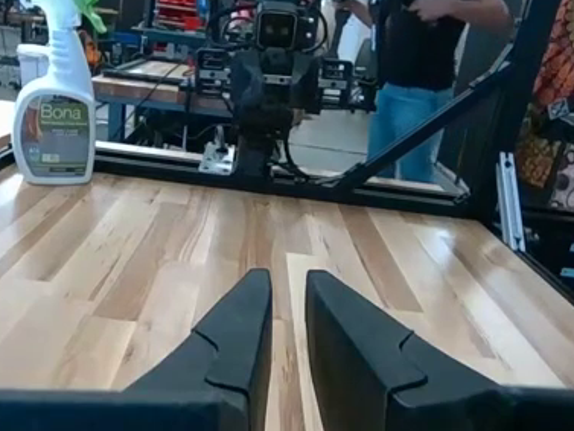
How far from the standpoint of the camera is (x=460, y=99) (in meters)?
0.739

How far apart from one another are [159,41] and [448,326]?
317.4 cm

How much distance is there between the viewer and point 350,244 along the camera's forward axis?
2.077 ft

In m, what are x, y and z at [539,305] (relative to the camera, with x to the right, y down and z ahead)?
(0.272, 0.097, 0.554)

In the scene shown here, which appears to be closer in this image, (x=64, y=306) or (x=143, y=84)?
(x=64, y=306)

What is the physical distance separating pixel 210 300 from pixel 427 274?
265mm

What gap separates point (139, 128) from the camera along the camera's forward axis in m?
1.885

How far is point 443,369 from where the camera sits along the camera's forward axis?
0.216ft

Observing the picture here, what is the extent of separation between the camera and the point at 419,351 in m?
0.071

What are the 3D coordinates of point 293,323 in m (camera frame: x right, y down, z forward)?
(0.005, 0.097, 0.445)

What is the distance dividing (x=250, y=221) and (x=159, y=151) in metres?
0.320

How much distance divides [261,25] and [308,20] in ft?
0.197

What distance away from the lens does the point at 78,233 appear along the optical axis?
539 millimetres

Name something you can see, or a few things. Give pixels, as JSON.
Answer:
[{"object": "standing person", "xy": [427, 37]}]

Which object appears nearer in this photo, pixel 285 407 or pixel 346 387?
pixel 346 387

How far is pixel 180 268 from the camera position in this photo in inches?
19.92

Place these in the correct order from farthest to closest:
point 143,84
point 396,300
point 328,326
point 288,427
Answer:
point 143,84 → point 396,300 → point 288,427 → point 328,326

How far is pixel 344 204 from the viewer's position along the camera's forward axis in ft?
2.564
